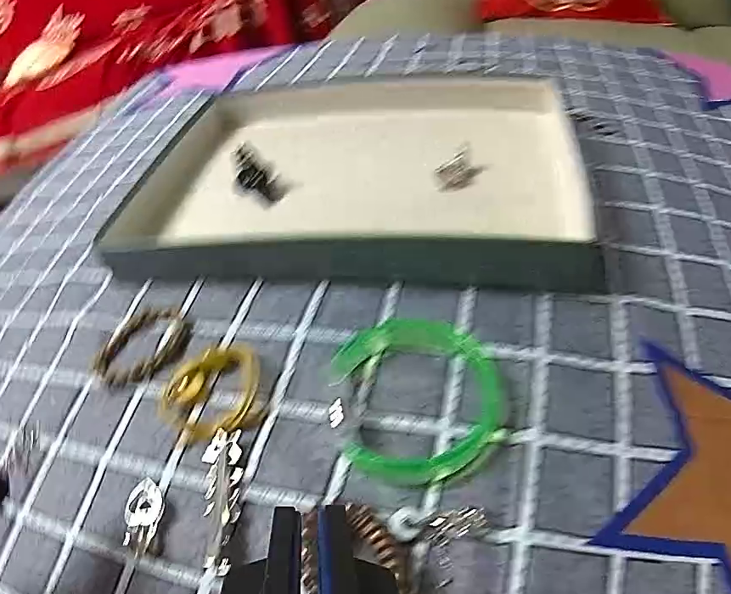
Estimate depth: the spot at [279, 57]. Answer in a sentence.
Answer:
The distance between the lens and the spot at [279, 57] is 59.3 centimetres.
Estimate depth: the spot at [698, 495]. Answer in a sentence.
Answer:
The distance between the lens and the spot at [698, 495] is 17.3 centimetres.
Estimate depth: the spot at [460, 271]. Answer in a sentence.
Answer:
The distance between the lens and the spot at [460, 271] is 26.0 centimetres.
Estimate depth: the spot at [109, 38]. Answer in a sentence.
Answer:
The distance between the lens and the spot at [109, 38] is 143.0 centimetres.
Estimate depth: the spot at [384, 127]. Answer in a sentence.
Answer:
The distance between the lens and the spot at [384, 127] is 40.1 centimetres.
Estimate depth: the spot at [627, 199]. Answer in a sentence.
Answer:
The distance between the lens and the spot at [627, 199] is 30.7 centimetres.
